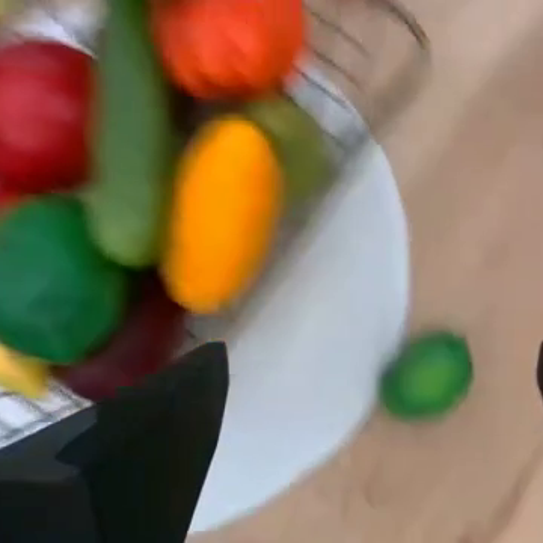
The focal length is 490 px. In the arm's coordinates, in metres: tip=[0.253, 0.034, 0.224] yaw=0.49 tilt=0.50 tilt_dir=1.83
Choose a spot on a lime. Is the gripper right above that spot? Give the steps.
Lime: pixel (427, 374)
Going straight down, the gripper lands at: (317, 350)
Offset right in the image ≈ 0.064 m
Offset up in the image ≈ -0.014 m
Image right, in the arm's axes = (cos(yaw), sin(yaw)) = (cos(0.49), sin(0.49)) = (0.882, 0.471)
Image up, in the arm's axes = (-sin(yaw), cos(yaw)) = (-0.471, 0.882)
Move = offset right × image right + offset up × image up = 0.064 × (0.882, 0.471) + (-0.014) × (-0.471, 0.882) = (0.063, 0.018) m
Target = tip + move = (0.253, 0.034) + (0.063, 0.018) = (0.316, 0.052) m
Length of the move = √(0.063² + 0.018²) = 0.066 m
Lined up (within 0.02 m)? 0.066 ≥ 0.02, so no
